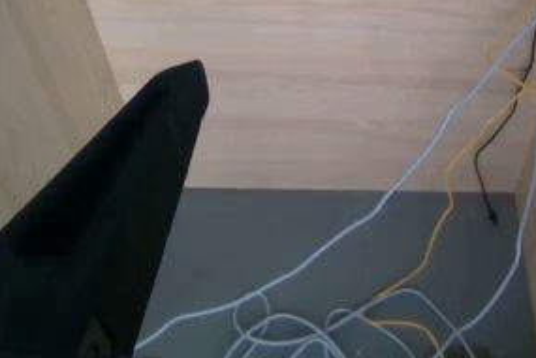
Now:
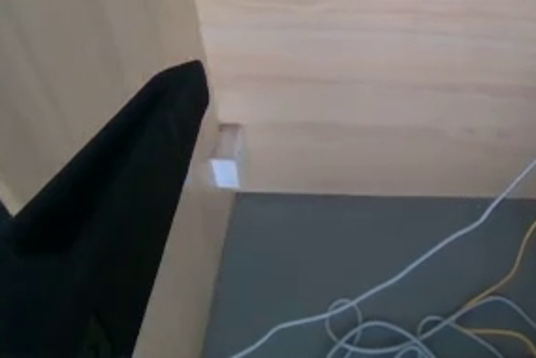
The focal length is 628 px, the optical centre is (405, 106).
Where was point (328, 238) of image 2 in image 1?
[244, 230]
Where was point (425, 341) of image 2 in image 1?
[331, 333]
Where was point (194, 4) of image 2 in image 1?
out of view
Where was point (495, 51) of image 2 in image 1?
[391, 42]
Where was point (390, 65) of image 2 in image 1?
[288, 56]
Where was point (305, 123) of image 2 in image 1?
[213, 115]
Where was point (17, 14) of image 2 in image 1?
out of view
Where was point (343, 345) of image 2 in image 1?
[248, 338]
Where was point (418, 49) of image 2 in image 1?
[313, 41]
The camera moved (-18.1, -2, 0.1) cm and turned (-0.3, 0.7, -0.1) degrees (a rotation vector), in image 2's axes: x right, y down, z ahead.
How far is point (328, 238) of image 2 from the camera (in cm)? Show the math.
Match in image 1: (244, 230)
Lens distortion: small
Corrected for the turn = (244, 230) rotated by (0.3, -0.7, 0.1) degrees = (236, 227)
Disparity in x = 236 - 328 = -92 px
Pixels from centre = 236 - 405 = -169 px
Depth = (focal length · move right - pixels from centre · move ahead) / disparity = (628 · (-18.1) - (-169) · 0.1) / (-92) = (-11366.8 - (-16.9)) / (-92) = -11349.9 / (-92) = 123.4 cm
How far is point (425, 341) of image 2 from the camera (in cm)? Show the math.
Match in image 1: (331, 333)
Lens distortion: small
Corrected for the turn = (331, 333) rotated by (0.3, -0.7, 0.1) degrees = (323, 329)
Disparity in x = 323 - 425 = -102 px
Pixels from centre = 323 - 405 = -82 px
Depth = (focal length · move right - pixels from centre · move ahead) / disparity = (628 · (-18.1) - (-82) · 0.1) / (-102) = (-11366.8 - (-8.2)) / (-102) = -11358.6 / (-102) = 111.4 cm
